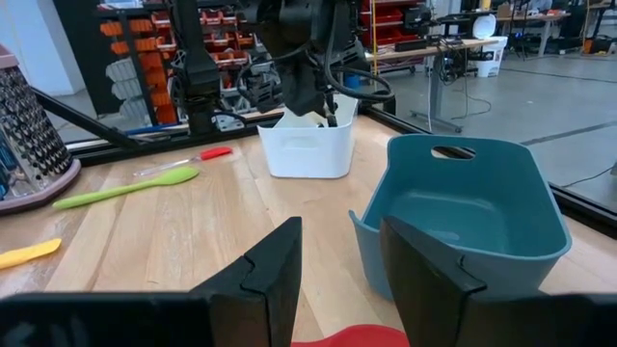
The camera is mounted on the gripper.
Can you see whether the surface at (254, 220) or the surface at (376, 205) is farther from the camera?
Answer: surface at (254, 220)
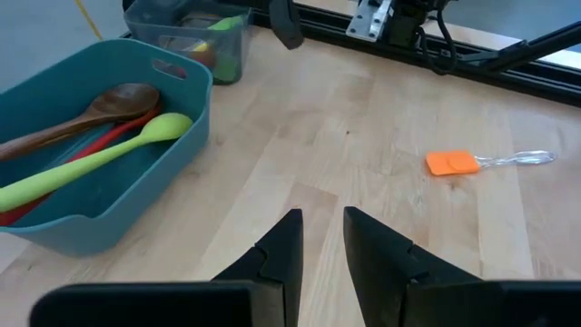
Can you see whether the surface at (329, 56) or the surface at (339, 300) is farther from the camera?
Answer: surface at (329, 56)
